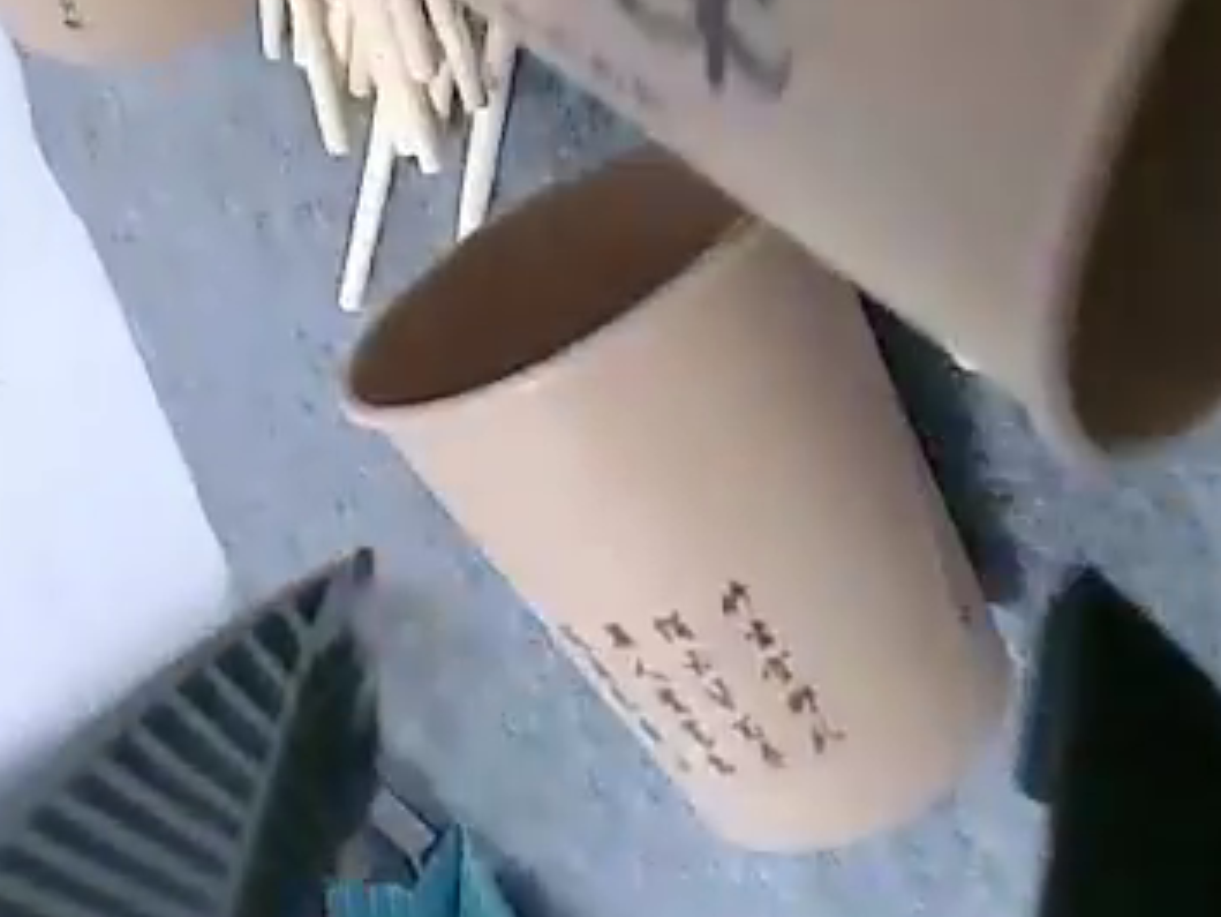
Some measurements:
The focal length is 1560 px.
est. length of the printed cup: 0.11 metres
the printed cup_width: 0.06 metres
the printed cup observed depth: 0.20 metres
